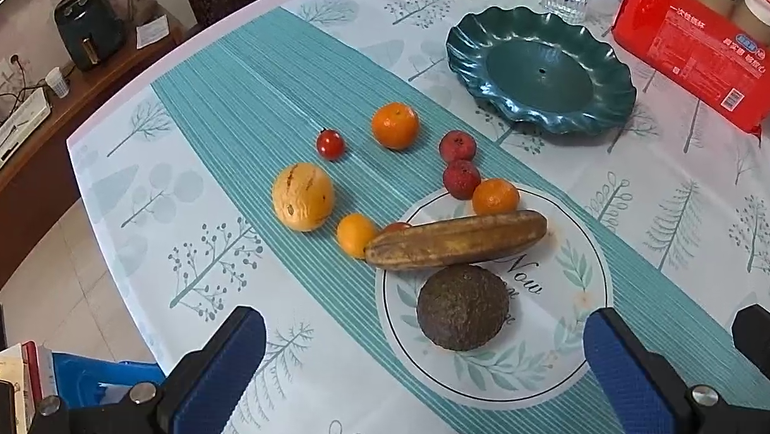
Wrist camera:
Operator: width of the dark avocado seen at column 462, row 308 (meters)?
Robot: roughly 0.064 m
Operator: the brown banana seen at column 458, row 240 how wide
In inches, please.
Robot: roughly 1.2 in
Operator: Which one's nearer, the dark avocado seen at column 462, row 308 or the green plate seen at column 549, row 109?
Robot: the dark avocado
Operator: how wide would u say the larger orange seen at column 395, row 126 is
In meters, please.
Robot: roughly 0.047 m
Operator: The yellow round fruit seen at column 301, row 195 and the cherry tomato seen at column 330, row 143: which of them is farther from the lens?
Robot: the cherry tomato
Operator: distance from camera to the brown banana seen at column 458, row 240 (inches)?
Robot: roughly 10.4 in
